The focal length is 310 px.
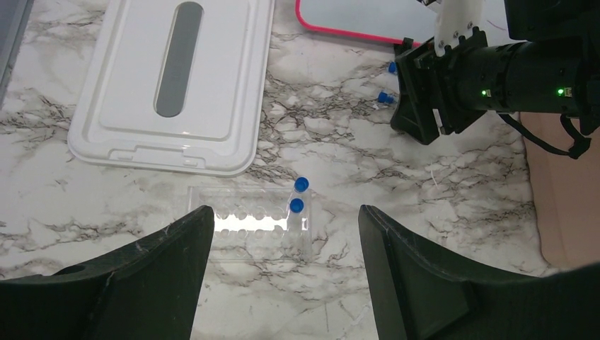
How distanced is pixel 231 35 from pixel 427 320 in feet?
1.350

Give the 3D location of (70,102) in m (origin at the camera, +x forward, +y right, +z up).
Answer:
(0.370, -0.284, 0.087)

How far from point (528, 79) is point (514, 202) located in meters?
0.223

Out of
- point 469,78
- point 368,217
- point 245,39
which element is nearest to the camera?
point 368,217

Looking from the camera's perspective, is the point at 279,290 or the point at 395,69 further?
the point at 395,69

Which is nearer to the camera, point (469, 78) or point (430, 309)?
point (430, 309)

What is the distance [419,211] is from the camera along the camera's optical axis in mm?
378

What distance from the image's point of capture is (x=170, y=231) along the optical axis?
10.6cm

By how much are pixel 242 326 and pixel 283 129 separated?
23.2cm

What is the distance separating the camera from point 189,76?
1.238ft

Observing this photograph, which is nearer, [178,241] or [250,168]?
[178,241]

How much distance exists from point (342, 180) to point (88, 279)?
0.331 m

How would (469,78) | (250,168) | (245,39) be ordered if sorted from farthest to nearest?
(245,39) → (250,168) → (469,78)

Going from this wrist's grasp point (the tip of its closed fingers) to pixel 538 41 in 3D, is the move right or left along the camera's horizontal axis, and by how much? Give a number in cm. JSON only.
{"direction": "right", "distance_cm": 17.4}

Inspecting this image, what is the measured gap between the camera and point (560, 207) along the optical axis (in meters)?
0.347

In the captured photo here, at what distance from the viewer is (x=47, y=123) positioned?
1.184 ft

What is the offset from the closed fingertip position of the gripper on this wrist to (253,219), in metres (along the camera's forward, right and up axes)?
(0.206, -0.050, -0.035)

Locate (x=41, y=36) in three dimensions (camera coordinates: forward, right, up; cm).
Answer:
(39.0, -33.6, 17.6)

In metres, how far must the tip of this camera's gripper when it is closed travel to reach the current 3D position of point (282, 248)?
0.212

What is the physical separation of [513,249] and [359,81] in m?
0.291

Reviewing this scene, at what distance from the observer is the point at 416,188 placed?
38.6cm

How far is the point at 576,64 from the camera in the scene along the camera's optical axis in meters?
0.203

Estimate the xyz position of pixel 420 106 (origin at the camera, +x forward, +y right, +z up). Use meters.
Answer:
(0.314, 0.121, 0.069)

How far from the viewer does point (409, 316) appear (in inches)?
3.33

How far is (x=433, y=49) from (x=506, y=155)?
22.0 cm

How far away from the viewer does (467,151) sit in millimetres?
407

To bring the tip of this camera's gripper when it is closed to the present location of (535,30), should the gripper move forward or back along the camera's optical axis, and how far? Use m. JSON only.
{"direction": "forward", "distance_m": 0.059}
